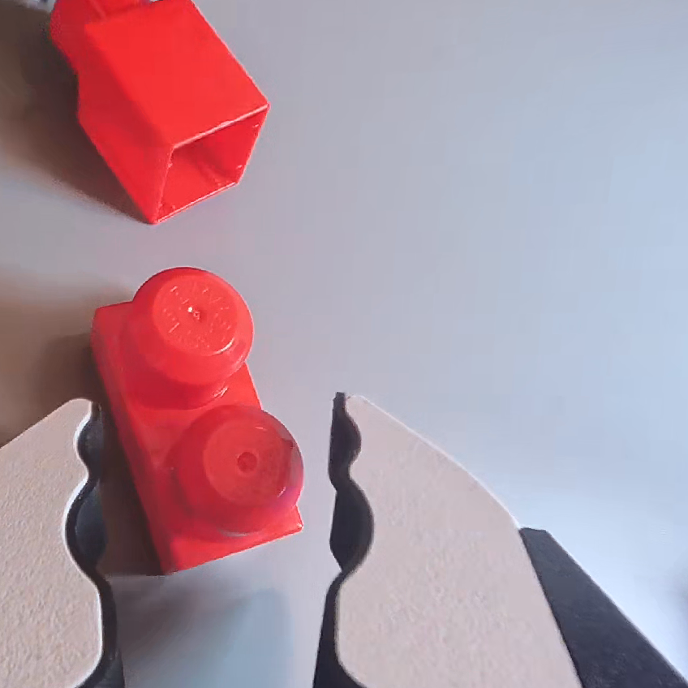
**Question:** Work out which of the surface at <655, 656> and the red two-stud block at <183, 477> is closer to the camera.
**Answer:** surface at <655, 656>

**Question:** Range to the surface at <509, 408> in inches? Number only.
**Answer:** 8.2

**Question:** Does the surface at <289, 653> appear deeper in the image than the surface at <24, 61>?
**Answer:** no

